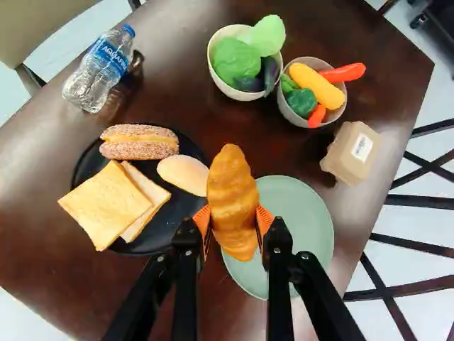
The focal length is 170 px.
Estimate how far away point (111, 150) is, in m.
0.30
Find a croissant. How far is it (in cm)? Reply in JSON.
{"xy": [232, 185], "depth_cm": 16.9}
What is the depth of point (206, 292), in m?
0.34
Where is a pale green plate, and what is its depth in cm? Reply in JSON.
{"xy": [306, 222], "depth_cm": 38.8}
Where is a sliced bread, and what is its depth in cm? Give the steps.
Pixel: (105, 206)
Endpoints: (87, 180), (126, 228)
Size in pixels = √((126 − 87)² + (228 − 180)²) = 62 px
Physical size ≈ 10.8 cm
Distance = focal length × physical size ÷ size in pixels = 170 × 10.8 ÷ 62 = 29.6 cm
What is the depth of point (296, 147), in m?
0.42
